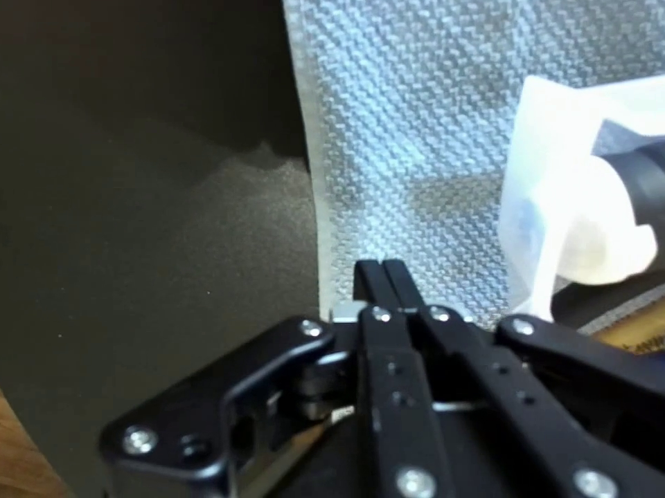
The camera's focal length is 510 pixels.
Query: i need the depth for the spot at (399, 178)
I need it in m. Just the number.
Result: 0.209
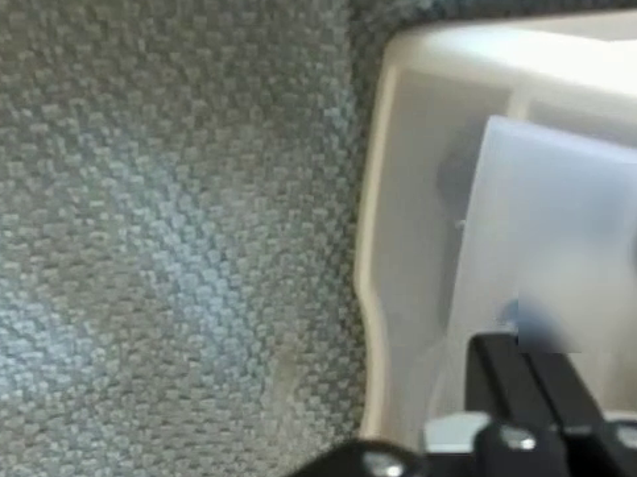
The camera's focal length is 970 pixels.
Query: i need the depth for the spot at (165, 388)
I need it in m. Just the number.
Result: 0.235
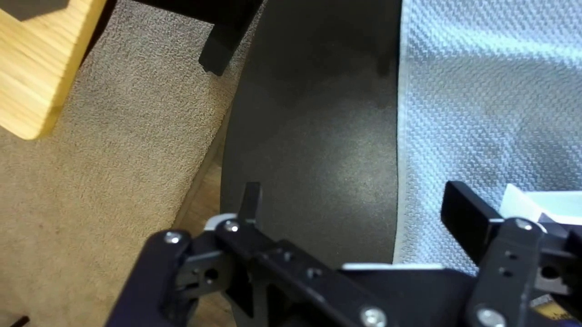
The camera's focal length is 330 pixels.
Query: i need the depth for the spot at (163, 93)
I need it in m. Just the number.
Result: 1.097
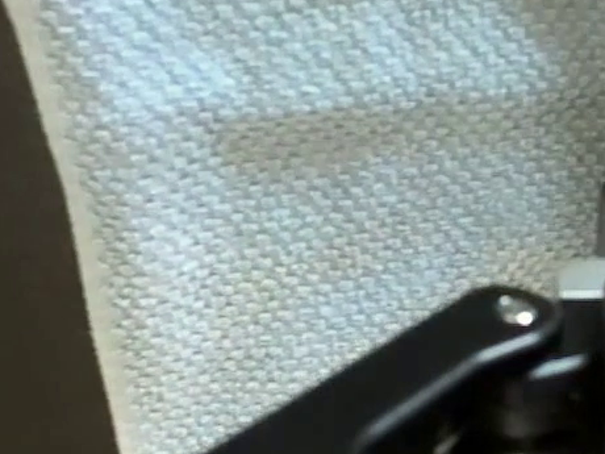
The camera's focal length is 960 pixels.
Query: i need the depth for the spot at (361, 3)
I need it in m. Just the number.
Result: 0.230
